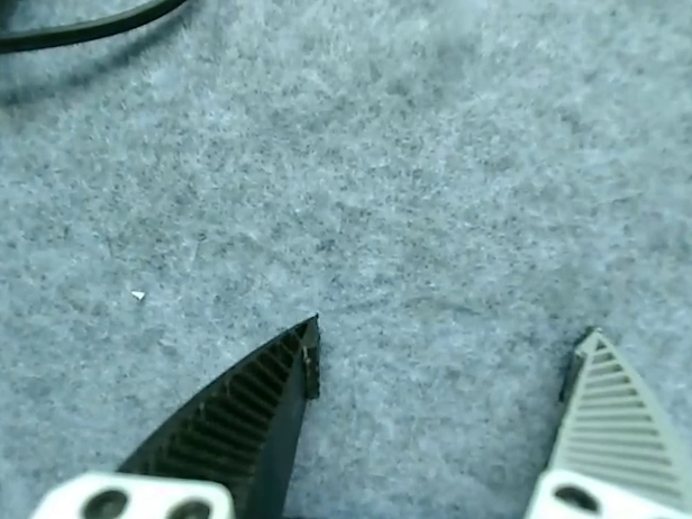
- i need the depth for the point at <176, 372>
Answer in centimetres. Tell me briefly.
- The point at <176, 372> has a depth from the camera of 12.6 centimeters.
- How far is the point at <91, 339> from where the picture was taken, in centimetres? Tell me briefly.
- From the lens, the point at <91, 339> is about 12.9 centimeters away.
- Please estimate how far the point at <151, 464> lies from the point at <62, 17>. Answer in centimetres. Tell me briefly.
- The point at <151, 464> and the point at <62, 17> sit about 11.0 centimeters from each other.
